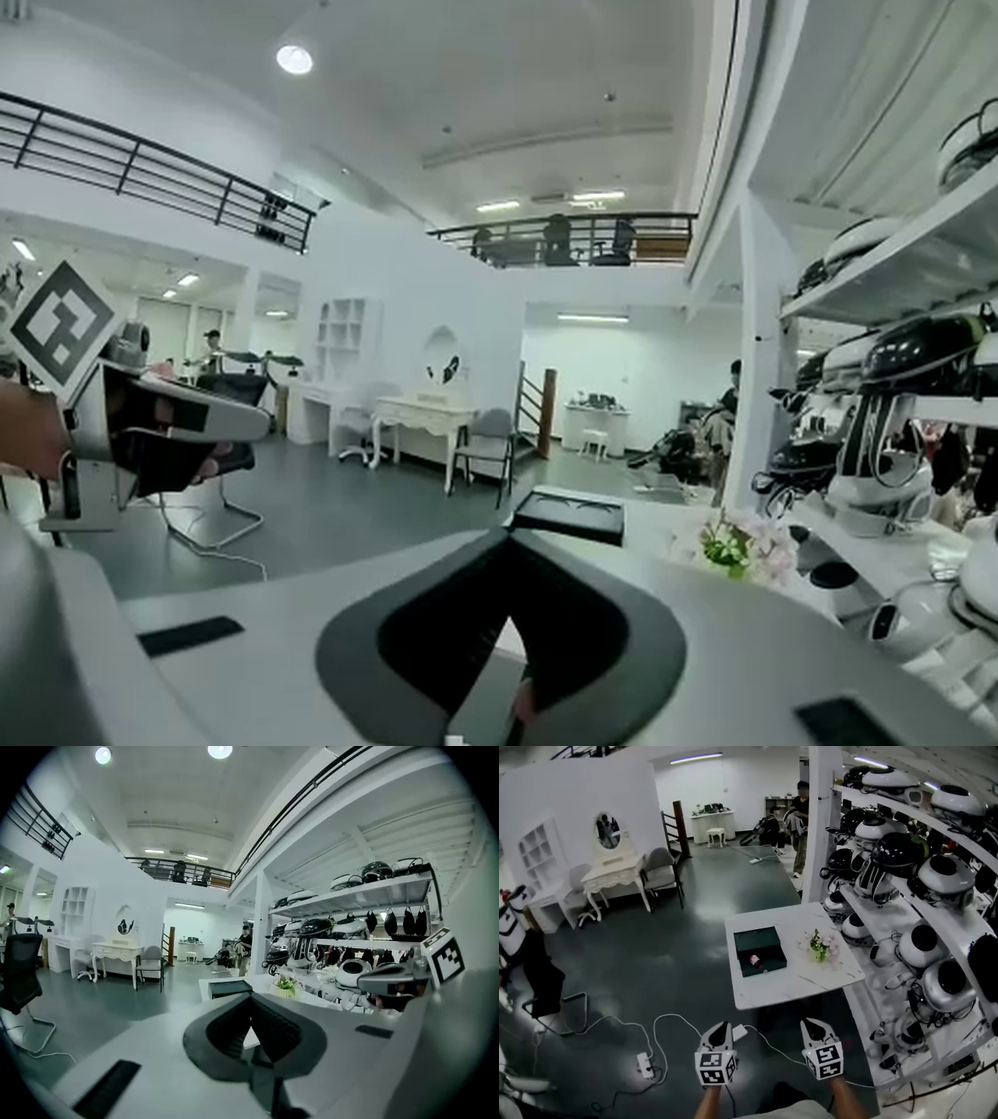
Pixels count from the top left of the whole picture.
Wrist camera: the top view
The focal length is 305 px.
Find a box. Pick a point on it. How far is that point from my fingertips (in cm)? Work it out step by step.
Where the fingertips would meet: pixel (493, 526), depth ≈ 10.7 cm
Box: pixel (566, 514), depth ≈ 66.2 cm
Forward = object depth - fingertip depth = 66.2 - 10.7 = 55.5 cm
Right of the fingertips ≈ 13.0 cm
Down from the fingertips ≈ 24.8 cm
Total distance = √(forward² + right² + down²) = √(55.5² + 13.0² + 24.8²) = 62.2 cm
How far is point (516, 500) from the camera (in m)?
2.732
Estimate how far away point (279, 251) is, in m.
4.062
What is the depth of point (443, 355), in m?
3.225
